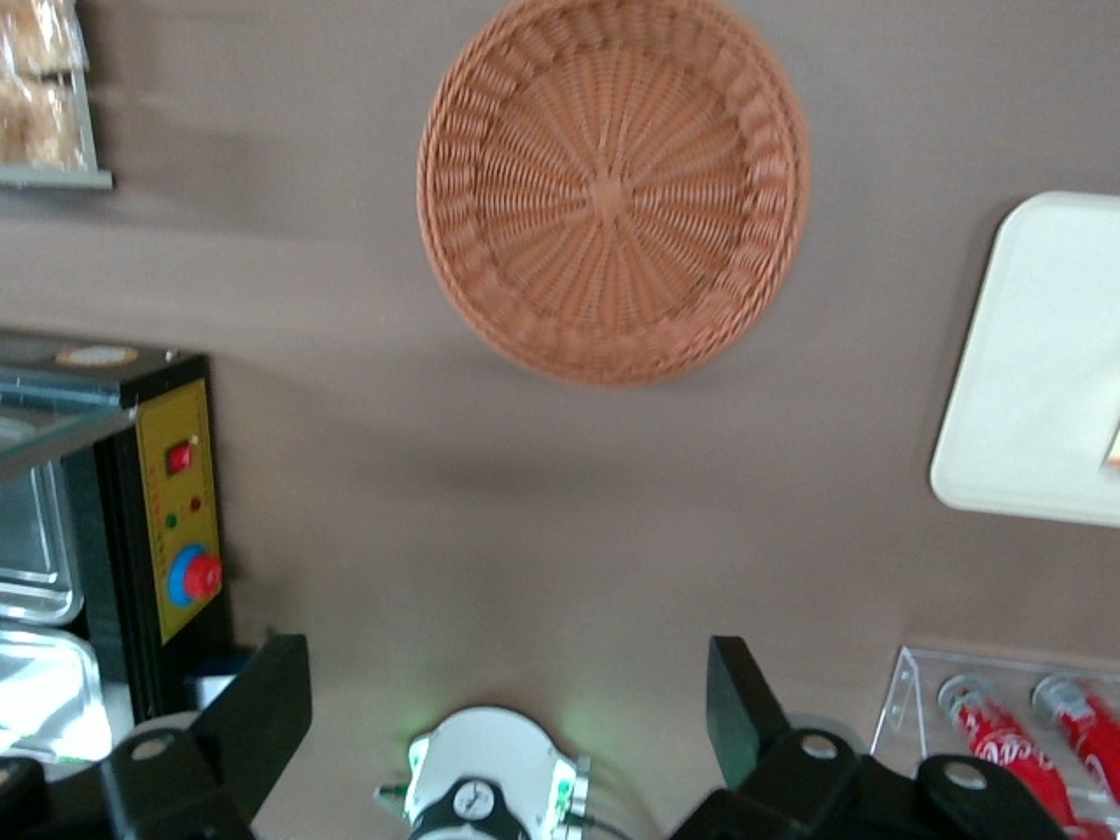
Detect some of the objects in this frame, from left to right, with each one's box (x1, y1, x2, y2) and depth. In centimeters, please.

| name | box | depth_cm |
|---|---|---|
| clear plastic container | [0, 623, 112, 765] | 65.1 |
| gray rack | [0, 0, 114, 191] | 56.9 |
| round wicker basket | [418, 0, 810, 387] | 55.0 |
| clear plastic container | [872, 646, 1120, 836] | 69.0 |
| white plastic tray | [931, 192, 1120, 527] | 57.8 |
| red Coca-Cola bottle | [938, 674, 1085, 836] | 62.9 |
| red Coca-Cola bottle | [1032, 674, 1120, 802] | 60.0 |

